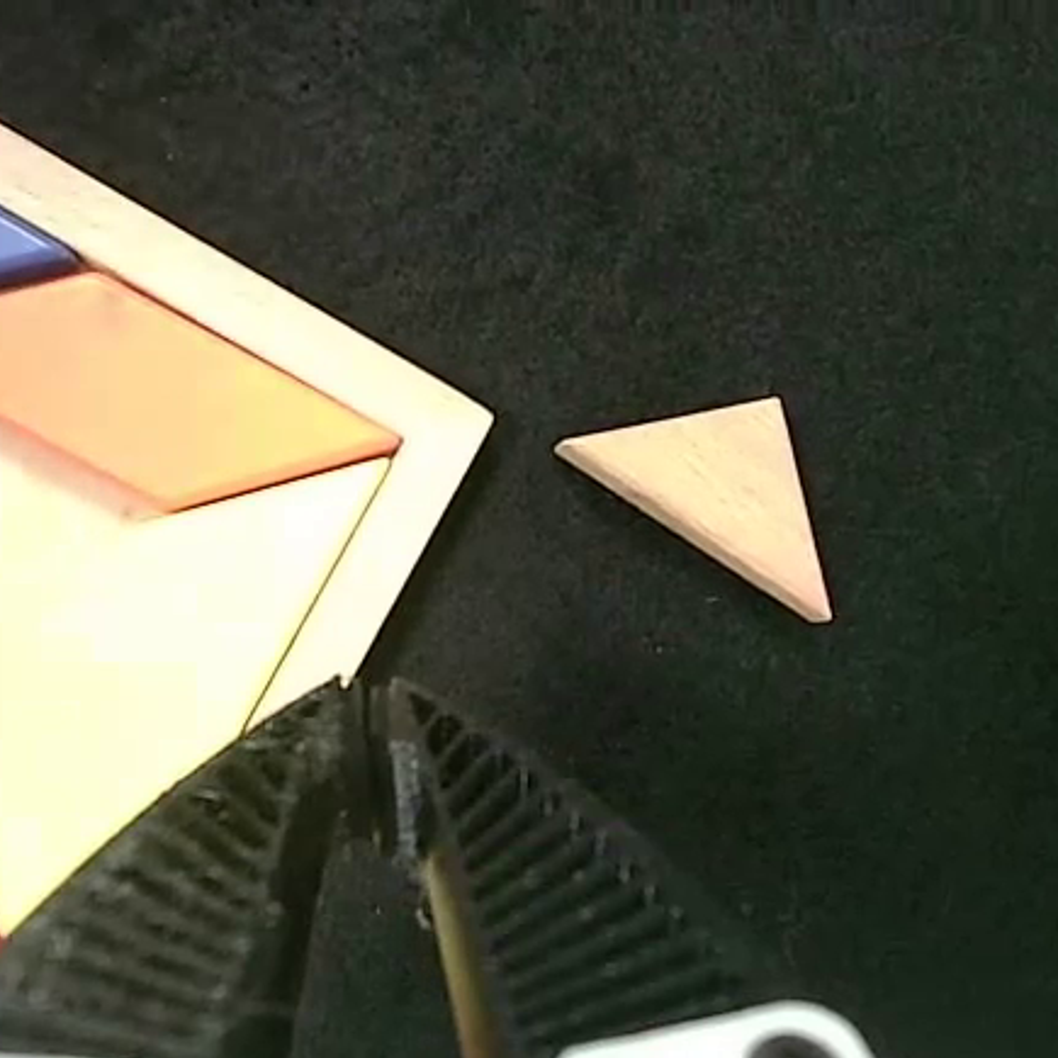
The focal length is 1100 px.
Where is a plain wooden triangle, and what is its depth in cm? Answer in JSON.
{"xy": [713, 487], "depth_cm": 16.8}
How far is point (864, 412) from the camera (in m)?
0.18
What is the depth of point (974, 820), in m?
0.18
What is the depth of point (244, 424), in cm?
16.2
